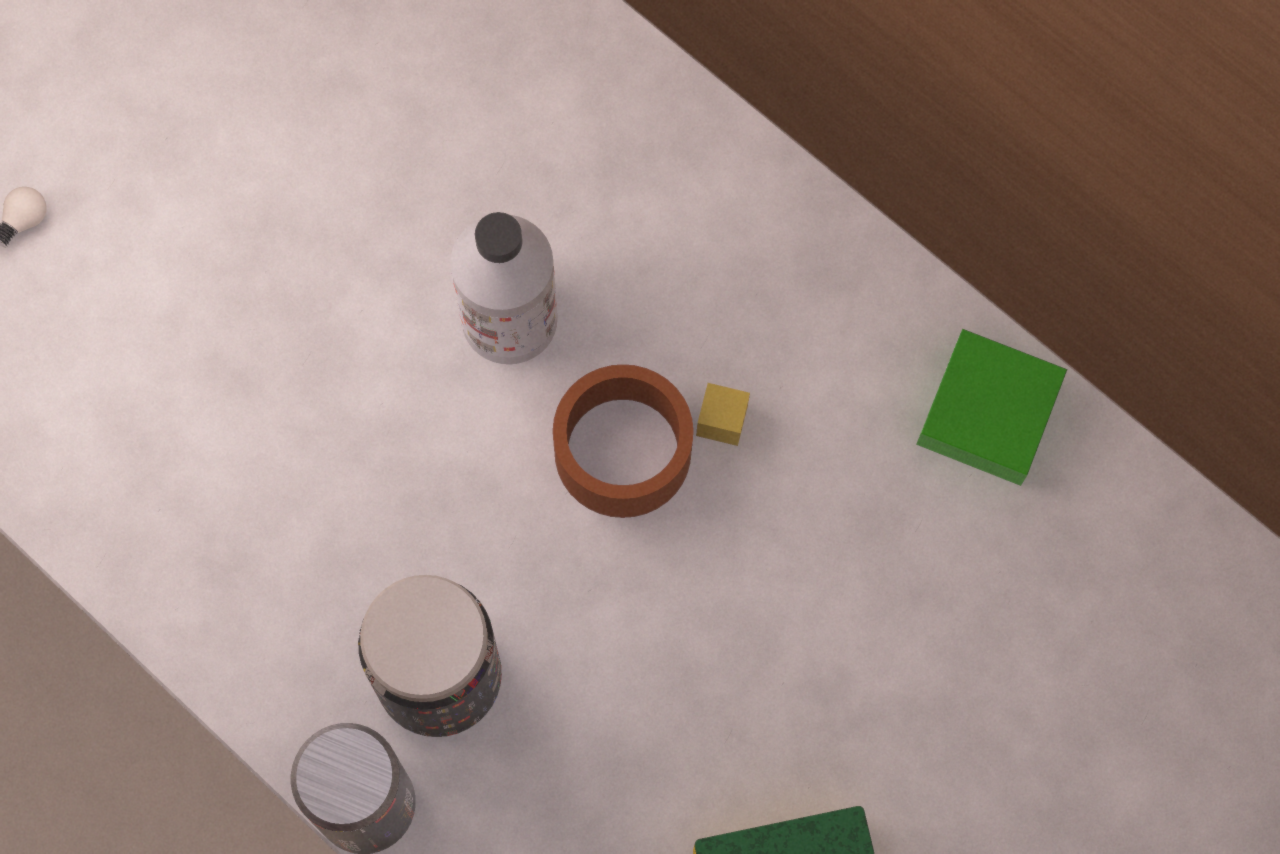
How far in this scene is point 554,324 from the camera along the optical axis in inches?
60.55

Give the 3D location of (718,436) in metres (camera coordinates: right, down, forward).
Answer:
(0.054, 0.007, 1.521)

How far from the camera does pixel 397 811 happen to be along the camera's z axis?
4.499 ft

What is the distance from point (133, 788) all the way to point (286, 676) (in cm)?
93.5

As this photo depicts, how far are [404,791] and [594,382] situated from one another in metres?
0.306

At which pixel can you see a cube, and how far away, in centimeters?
[722, 414], 150.6 centimeters

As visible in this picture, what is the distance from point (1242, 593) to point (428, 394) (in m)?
0.575

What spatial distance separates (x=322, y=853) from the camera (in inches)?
91.31

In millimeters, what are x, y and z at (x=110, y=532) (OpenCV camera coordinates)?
(-361, 72, 1508)

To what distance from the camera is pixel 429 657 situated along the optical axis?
53.37 inches

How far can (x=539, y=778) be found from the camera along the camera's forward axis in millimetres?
1460

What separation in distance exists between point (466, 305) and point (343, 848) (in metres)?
0.363

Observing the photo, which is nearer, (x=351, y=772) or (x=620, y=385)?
(x=351, y=772)

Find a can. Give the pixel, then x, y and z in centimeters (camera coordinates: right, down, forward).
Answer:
(353, 788), at (-17.3, 21.8, 133.5)

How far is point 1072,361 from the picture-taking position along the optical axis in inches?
77.87

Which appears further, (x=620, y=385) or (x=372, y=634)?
(x=620, y=385)

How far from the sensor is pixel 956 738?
57.89 inches

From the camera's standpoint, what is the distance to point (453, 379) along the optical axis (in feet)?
5.065
